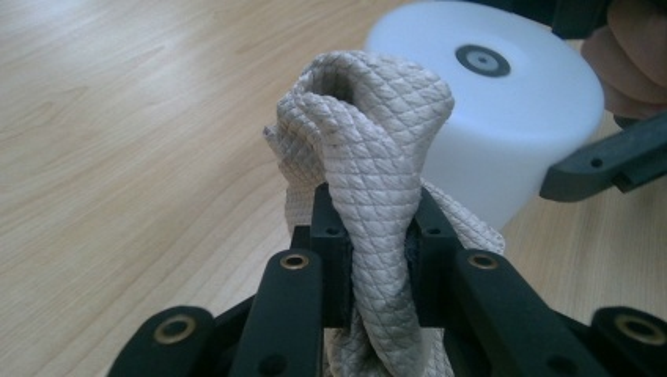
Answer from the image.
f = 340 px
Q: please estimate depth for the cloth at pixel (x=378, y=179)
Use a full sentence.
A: The cloth at pixel (x=378, y=179) lies at roughly 81 millimeters from the camera.
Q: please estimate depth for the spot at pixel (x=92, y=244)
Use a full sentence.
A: The spot at pixel (x=92, y=244) lies at roughly 186 millimeters from the camera.
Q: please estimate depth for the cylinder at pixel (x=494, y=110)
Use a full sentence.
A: The cylinder at pixel (x=494, y=110) lies at roughly 95 millimeters from the camera.
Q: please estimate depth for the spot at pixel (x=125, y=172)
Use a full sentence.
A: The spot at pixel (x=125, y=172) lies at roughly 216 millimeters from the camera.
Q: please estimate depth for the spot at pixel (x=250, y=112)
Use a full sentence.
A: The spot at pixel (x=250, y=112) lies at roughly 260 millimeters from the camera.
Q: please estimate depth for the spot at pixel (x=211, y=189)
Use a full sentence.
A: The spot at pixel (x=211, y=189) lies at roughly 215 millimeters from the camera.
